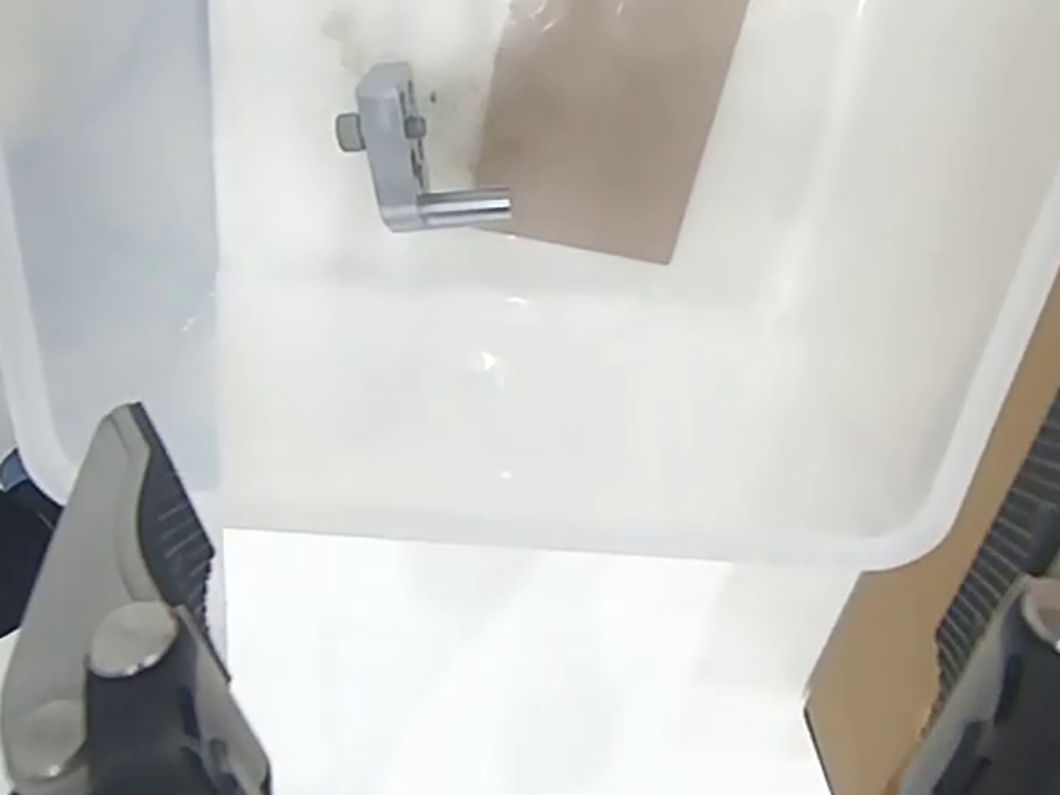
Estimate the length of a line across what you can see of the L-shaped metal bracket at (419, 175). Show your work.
Physical size: about 4.5 cm
Edges: (355, 93), (461, 228)
Size in pixels = sqrt((461 - 355)^2 + (228 - 93)^2) = 172 px
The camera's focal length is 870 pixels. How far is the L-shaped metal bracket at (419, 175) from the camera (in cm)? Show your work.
Depth = focal length * physical size / size in pixels = 870 * 4.5 / 172 = 22.8 cm
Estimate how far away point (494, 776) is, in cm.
38.4
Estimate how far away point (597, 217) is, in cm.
25.4
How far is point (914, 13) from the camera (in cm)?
23.2
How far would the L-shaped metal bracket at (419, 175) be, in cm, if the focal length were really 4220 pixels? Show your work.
Depth = focal length * physical size / size in pixels = 4220 * 4.5 / 172 = 110.4 cm
